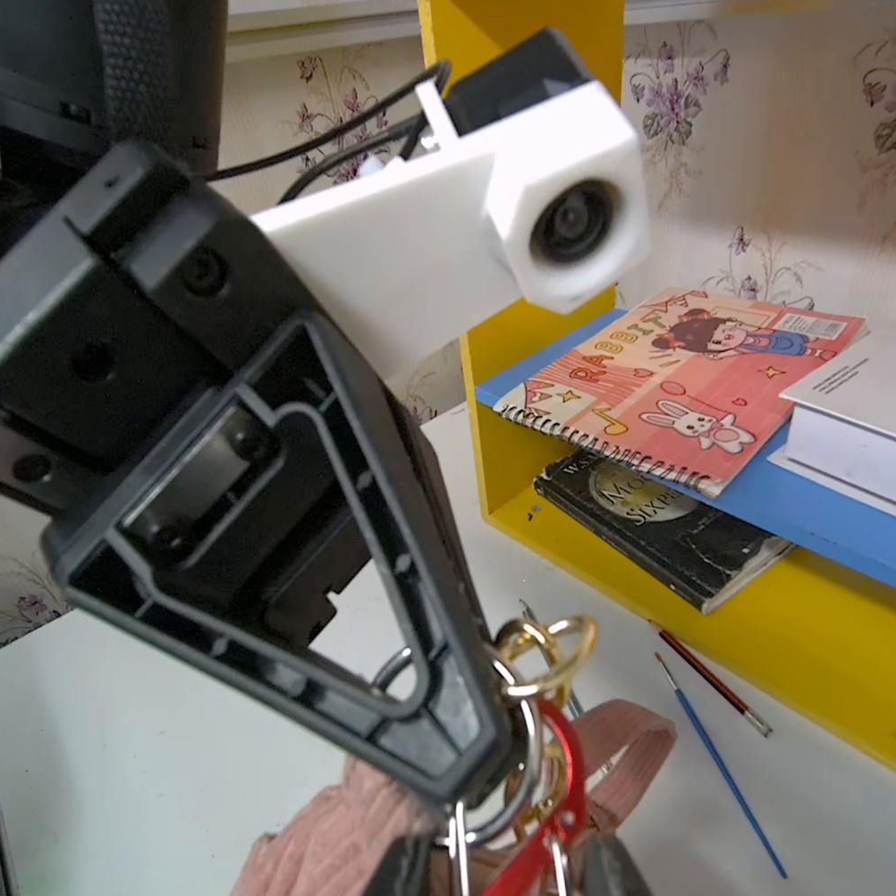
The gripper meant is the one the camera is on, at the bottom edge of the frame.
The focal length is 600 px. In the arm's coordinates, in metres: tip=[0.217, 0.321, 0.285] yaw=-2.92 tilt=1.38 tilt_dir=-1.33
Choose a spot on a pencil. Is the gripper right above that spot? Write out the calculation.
Pencil: at (664, 635)
Going straight down, the gripper lands at: (498, 868)
Offset right in the picture ≈ 0.106 m
Offset up in the picture ≈ 0.287 m
Picture right, in the arm's axes = (cos(yaw), sin(yaw)) = (cos(-2.92), sin(-2.92)) = (-0.976, -0.220)
Picture up, in the arm's axes = (-sin(yaw), cos(yaw)) = (0.220, -0.976)
Move = offset right × picture right + offset up × picture up = 0.106 × (-0.976, -0.220) + 0.287 × (0.220, -0.976) = (-0.040, -0.303) m
Target = tip + move = (0.217, 0.321) + (-0.040, -0.303) = (0.177, 0.018) m
Length of the move = √((-0.040)² + (-0.303)²) = 0.306 m
Lined up (within 0.02 m)? 0.306 ≥ 0.02, so no
